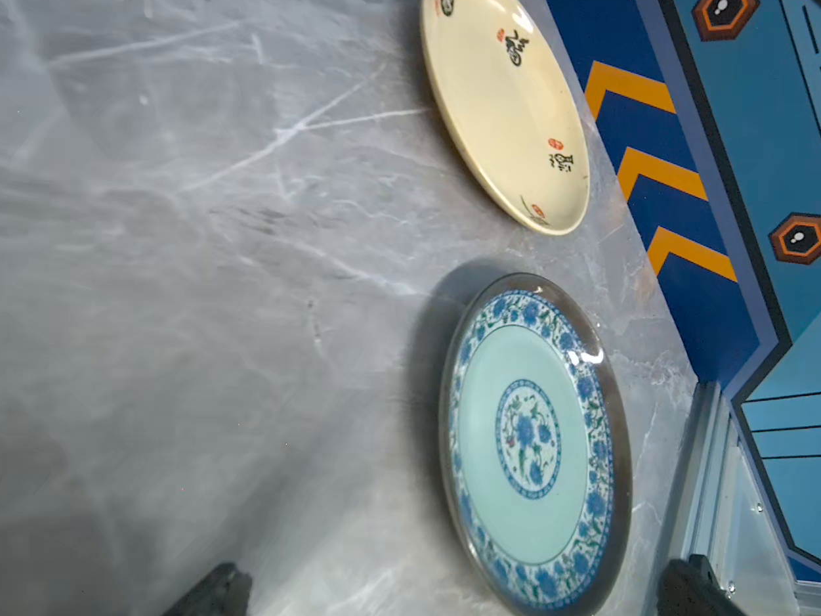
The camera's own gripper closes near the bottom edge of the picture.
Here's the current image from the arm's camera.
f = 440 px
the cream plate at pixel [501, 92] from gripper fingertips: 26.5 centimetres
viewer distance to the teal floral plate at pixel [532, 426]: 22.8 centimetres
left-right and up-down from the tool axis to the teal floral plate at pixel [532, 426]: right 4.3 centimetres, down 5.4 centimetres
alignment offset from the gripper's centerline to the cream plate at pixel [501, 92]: right 3.4 centimetres, up 9.1 centimetres
